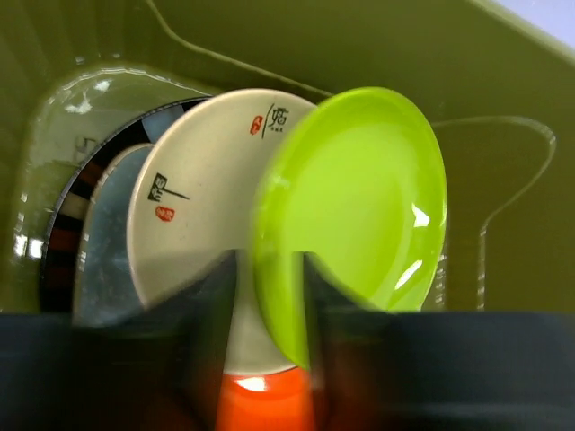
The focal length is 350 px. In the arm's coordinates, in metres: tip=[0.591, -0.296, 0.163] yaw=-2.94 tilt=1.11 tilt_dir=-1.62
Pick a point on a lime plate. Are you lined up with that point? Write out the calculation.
Lime plate: pixel (352, 193)
Spot straight below the gripper: (268, 258)
Offset right in the picture ≈ 0.052 m
Offset up in the picture ≈ 0.036 m
Picture right, in the arm's axes = (cos(yaw), sin(yaw)) = (cos(-2.94), sin(-2.94)) = (-0.980, -0.200)
Picture up, in the arm's axes = (-sin(yaw), cos(yaw)) = (0.200, -0.980)
Move = offset right × picture right + offset up × picture up = 0.052 × (-0.980, -0.200) + 0.036 × (0.200, -0.980) = (-0.044, -0.046) m
New position = tip + move = (0.591, -0.296) + (-0.044, -0.046) = (0.547, -0.342) m
Length of the move = √((-0.044)² + (-0.046)²) = 0.064 m
Lined up (within 0.02 m)? 0.064 ≥ 0.02, so no
